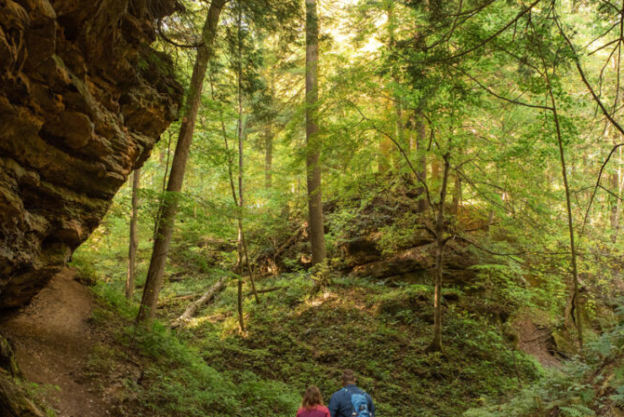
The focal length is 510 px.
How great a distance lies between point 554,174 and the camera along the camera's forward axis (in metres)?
19.8

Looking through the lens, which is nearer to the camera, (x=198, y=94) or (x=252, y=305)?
(x=198, y=94)

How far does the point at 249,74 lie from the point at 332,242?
8.78 metres

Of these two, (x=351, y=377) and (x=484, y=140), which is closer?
(x=351, y=377)

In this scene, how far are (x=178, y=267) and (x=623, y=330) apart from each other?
70.2 feet

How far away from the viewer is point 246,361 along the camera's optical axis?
15.1 meters

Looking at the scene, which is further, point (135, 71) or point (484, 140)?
point (484, 140)

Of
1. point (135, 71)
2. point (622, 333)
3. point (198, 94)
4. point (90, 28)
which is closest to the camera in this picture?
point (622, 333)

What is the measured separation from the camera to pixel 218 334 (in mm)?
16908

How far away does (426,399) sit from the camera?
13.6 metres

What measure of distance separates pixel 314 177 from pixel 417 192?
3.88m

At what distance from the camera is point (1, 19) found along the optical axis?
7.00m

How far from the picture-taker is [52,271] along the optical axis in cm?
1085

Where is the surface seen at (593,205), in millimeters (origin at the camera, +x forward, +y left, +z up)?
(19609, -11002, 116)

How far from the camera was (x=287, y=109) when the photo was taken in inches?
904

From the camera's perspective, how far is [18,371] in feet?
32.3

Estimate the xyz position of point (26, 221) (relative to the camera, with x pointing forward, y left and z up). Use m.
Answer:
(9.21, 5.10, -0.23)

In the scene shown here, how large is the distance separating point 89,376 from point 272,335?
6.41m

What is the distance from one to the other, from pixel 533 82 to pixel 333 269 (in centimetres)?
1043

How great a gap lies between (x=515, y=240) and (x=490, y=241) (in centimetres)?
110

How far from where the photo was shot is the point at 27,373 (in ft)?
34.2

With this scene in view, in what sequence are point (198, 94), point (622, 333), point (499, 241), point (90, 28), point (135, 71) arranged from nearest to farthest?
point (622, 333)
point (90, 28)
point (135, 71)
point (198, 94)
point (499, 241)

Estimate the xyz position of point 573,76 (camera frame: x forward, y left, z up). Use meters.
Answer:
(23.50, -12.11, 6.07)
